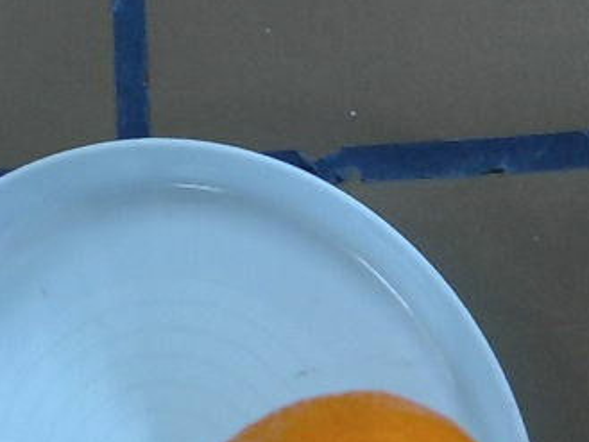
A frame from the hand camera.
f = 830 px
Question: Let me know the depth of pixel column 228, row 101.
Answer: Measured from the camera, pixel column 228, row 101 is 22.8 centimeters away.

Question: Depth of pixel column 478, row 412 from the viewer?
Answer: Measured from the camera, pixel column 478, row 412 is 20.3 centimeters away.

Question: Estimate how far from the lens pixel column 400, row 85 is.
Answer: The estimated depth of pixel column 400, row 85 from the camera is 22.0 centimeters.

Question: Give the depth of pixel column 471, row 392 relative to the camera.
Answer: Relative to the camera, pixel column 471, row 392 sits at a depth of 20.3 centimeters.

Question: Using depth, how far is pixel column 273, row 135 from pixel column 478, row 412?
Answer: The segment joining pixel column 273, row 135 and pixel column 478, row 412 has a length of 8.8 centimeters.

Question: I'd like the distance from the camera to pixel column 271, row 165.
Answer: In camera coordinates, pixel column 271, row 165 has a depth of 20.6 centimeters.

